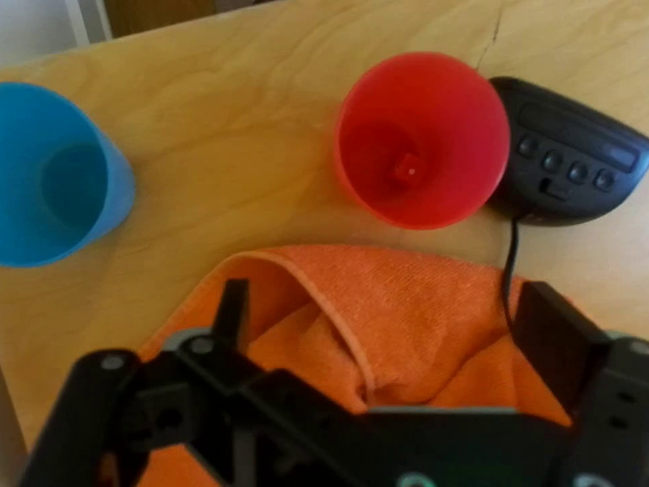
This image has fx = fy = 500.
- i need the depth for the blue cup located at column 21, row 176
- Approx. 10.0 inches
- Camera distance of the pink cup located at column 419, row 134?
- Approx. 11.4 inches
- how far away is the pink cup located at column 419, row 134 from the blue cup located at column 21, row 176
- Approx. 8.7 inches
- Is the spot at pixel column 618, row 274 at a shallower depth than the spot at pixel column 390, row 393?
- No
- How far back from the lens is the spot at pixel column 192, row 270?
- Approx. 11.3 inches
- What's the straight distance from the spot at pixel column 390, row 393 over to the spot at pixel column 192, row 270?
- Approx. 5.2 inches
